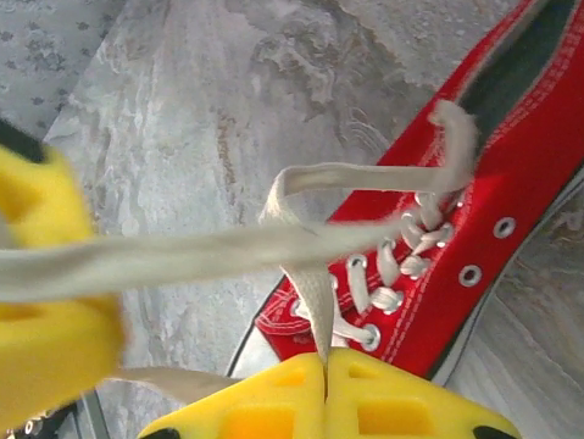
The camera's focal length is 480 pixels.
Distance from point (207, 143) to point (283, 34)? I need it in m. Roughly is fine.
0.10 m
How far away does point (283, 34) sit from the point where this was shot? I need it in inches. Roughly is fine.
13 in
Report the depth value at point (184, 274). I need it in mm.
83 mm
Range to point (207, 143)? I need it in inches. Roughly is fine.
14 in
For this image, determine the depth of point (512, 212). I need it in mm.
154 mm
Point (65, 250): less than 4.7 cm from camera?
no
